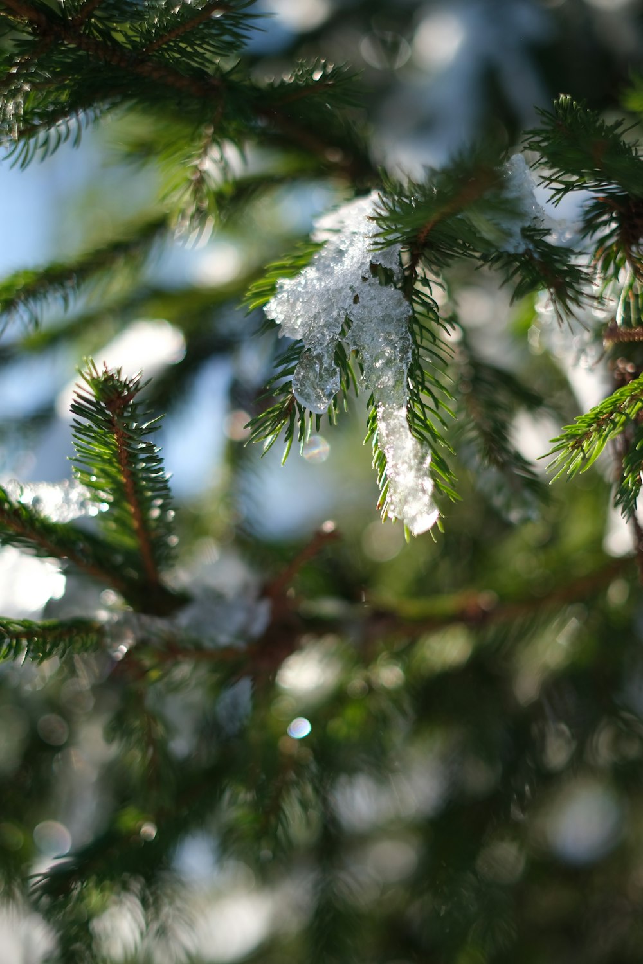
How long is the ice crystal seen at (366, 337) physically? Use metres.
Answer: 0.079 m
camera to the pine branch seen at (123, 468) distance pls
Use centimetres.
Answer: 25.5 cm
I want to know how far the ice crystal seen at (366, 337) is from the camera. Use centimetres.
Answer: 23.3 cm
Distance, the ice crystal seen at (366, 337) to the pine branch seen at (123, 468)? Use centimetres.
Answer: 7.4 cm
